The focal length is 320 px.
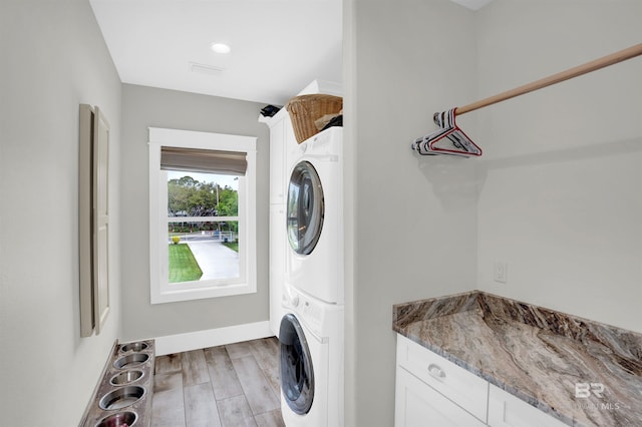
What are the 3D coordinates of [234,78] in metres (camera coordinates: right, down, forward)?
(-0.78, -1.22, 2.92)

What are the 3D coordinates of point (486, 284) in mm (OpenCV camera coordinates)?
(949, 407, 1862)

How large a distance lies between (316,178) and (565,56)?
1302mm

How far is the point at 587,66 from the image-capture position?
1.05 m

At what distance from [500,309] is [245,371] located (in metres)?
2.15

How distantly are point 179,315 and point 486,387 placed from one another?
9.64 feet

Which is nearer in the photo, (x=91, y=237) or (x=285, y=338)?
(x=91, y=237)

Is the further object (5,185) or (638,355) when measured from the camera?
(638,355)

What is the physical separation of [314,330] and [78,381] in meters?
1.18

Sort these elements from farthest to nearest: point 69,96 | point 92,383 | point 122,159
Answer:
1. point 122,159
2. point 92,383
3. point 69,96

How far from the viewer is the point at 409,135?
168cm

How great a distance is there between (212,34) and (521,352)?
8.20 ft

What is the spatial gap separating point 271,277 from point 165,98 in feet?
6.91

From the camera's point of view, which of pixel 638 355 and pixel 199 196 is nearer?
pixel 638 355

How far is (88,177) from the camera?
165 centimetres

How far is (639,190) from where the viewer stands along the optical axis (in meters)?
1.26

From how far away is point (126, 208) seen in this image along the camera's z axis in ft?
9.98

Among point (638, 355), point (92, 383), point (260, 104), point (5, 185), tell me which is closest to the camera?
point (5, 185)

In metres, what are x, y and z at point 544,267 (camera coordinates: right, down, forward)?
(1.09, 0.26, 1.58)

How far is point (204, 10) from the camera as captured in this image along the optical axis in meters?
1.92

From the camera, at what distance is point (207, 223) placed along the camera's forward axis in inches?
136

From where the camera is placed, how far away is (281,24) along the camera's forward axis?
2064 mm

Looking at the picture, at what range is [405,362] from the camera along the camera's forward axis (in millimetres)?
1573
